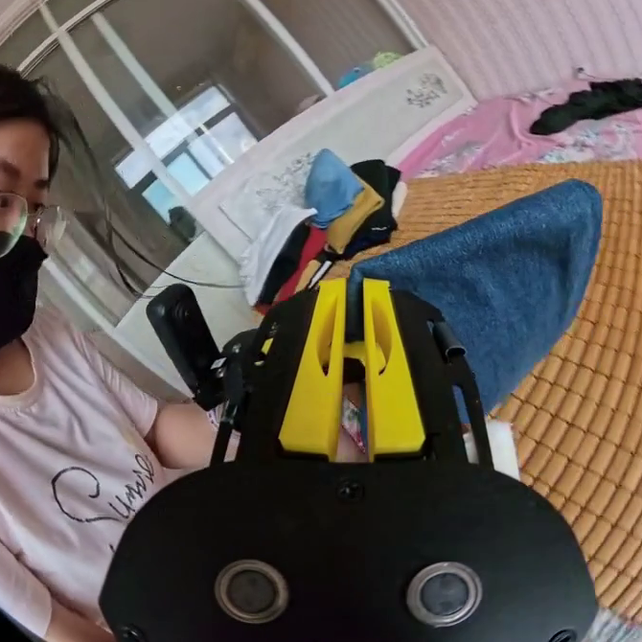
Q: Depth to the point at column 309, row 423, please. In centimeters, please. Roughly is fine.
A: Estimated at 7 cm.
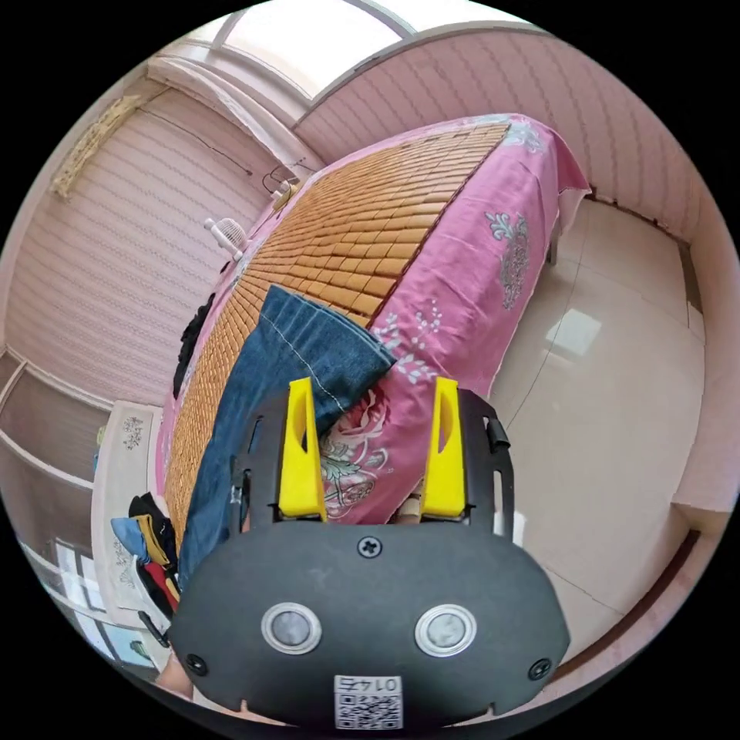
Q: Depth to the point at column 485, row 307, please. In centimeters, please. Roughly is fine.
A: Estimated at 23 cm.
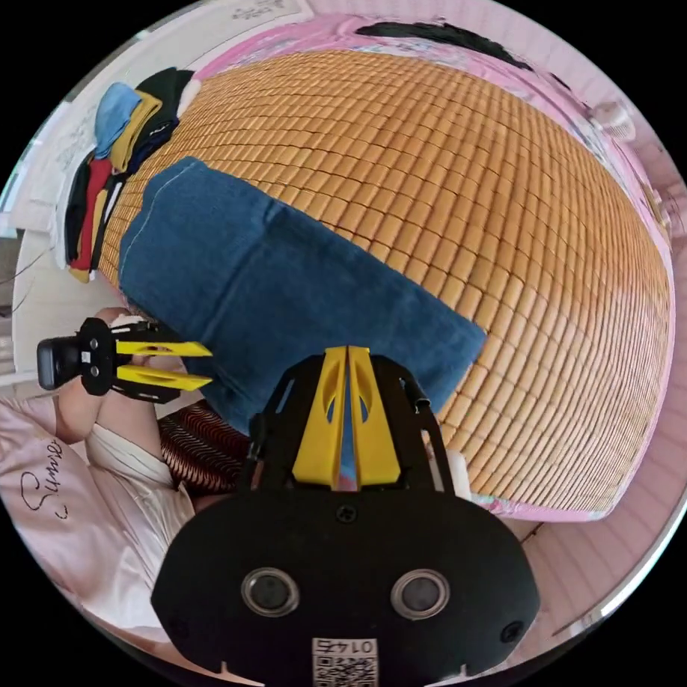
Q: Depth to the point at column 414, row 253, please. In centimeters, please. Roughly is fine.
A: Estimated at 23 cm.
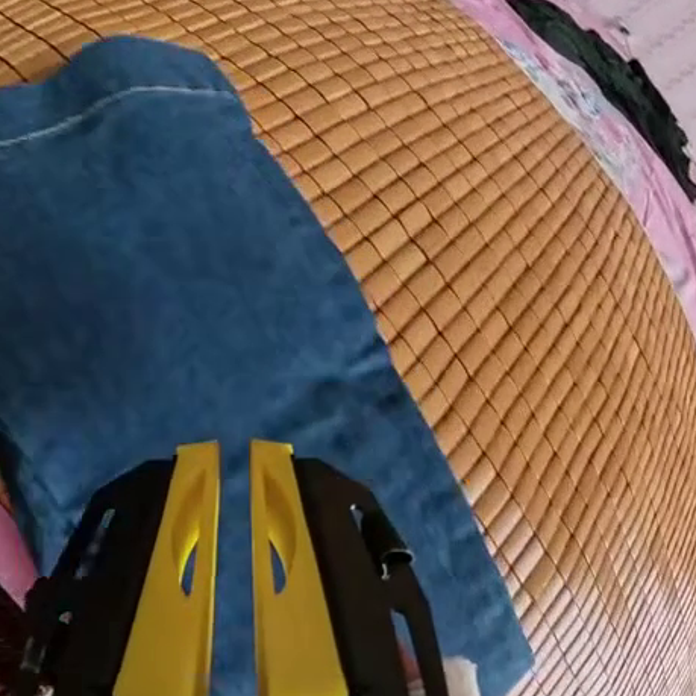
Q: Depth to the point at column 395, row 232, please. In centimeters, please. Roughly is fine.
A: Estimated at 44 cm.
